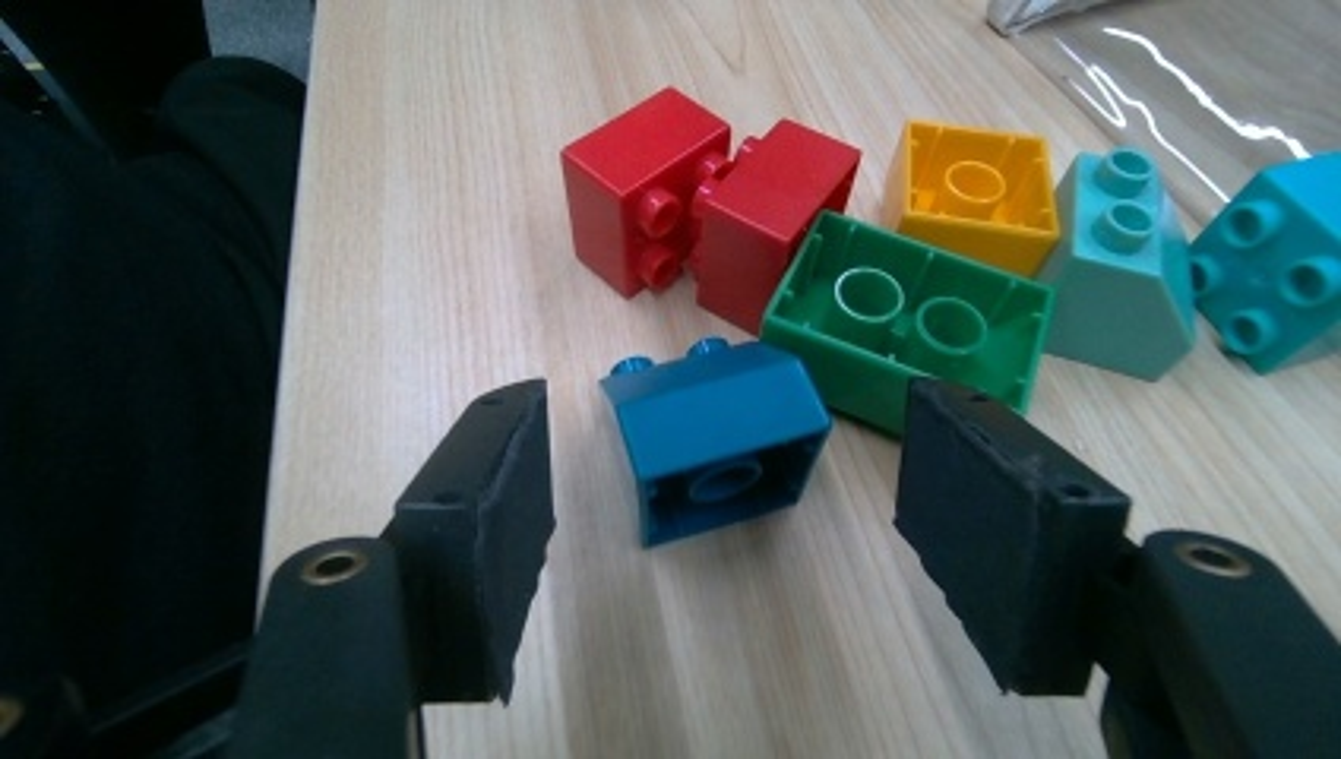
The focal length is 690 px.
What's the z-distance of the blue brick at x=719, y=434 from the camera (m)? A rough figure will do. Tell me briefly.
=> Looking through the camera, the blue brick at x=719, y=434 is about 0.11 meters away.
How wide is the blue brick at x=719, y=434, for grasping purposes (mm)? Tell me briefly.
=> The breadth of the blue brick at x=719, y=434 is about 32 millimeters.
